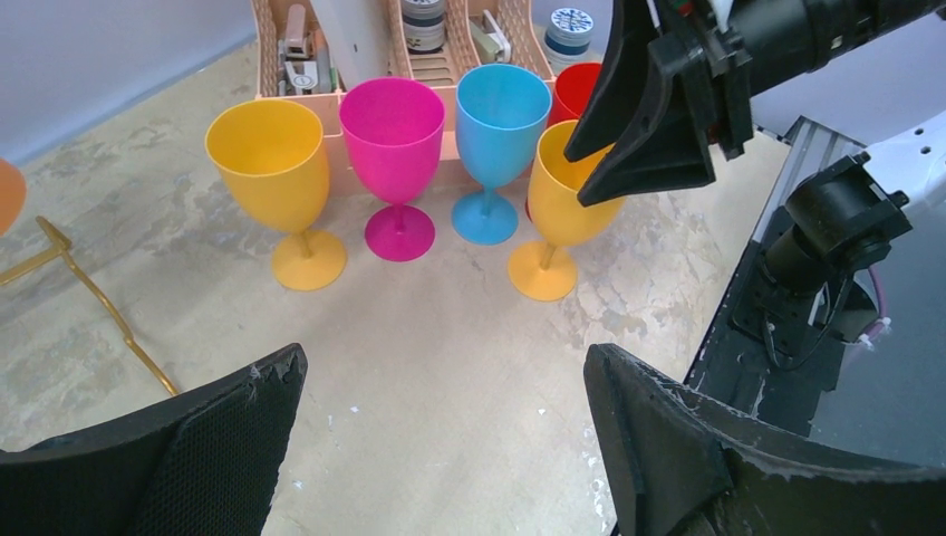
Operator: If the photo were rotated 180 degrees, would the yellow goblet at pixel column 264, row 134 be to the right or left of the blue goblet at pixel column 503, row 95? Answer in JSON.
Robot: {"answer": "right"}
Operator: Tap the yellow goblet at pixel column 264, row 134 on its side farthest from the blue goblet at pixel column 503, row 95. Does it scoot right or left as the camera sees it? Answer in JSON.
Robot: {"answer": "right"}
